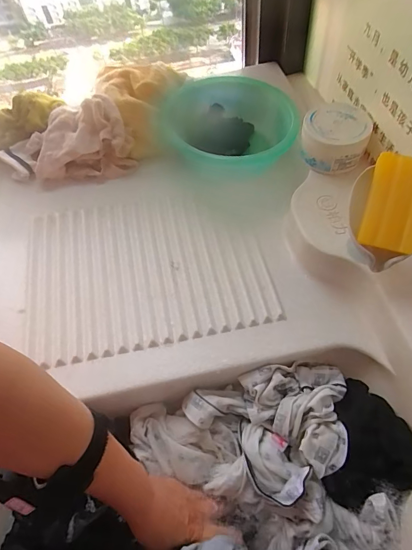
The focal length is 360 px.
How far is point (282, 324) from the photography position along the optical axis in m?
0.48

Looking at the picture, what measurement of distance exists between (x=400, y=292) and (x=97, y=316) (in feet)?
1.28

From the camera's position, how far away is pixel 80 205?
59.9 centimetres

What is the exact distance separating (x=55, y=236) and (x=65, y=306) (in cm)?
13.0

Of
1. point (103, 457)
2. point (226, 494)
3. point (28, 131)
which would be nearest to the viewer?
point (103, 457)

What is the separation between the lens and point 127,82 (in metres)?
0.66

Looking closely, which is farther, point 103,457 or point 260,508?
point 260,508

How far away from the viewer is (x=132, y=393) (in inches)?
18.00

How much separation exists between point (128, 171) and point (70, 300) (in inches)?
10.04

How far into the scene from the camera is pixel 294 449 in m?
0.45

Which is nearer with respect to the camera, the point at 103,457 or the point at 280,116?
the point at 103,457

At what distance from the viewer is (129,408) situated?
48.6 centimetres

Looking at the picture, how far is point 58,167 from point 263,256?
0.37m

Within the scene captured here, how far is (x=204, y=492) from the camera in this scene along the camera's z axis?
0.45 metres

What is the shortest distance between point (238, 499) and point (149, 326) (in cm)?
23.9

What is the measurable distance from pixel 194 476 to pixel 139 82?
0.63 metres

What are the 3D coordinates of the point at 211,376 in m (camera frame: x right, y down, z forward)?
(0.007, 0.129, 0.461)

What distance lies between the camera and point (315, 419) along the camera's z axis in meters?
0.44

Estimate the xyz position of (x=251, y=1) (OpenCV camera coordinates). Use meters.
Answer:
(0.083, -0.499, 0.665)

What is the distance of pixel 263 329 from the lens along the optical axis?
1.577 ft

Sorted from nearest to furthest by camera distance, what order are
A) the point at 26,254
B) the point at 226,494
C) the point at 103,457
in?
the point at 103,457 < the point at 226,494 < the point at 26,254

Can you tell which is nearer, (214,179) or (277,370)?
(277,370)

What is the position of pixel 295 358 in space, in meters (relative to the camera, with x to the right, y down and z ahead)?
(0.116, 0.109, 0.473)
